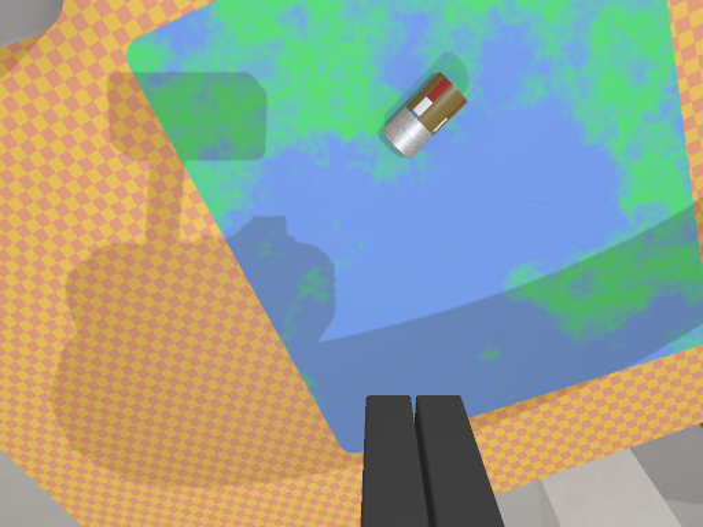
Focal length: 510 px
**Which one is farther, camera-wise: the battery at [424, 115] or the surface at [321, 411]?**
the surface at [321, 411]

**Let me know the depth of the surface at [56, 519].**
172.2 cm

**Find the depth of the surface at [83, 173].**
35.4 cm

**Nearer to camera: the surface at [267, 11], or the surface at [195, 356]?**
the surface at [267, 11]

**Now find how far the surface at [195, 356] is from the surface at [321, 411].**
11.7 cm

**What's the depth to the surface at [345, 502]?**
49.2 cm

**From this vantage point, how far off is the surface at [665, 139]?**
34.6 cm

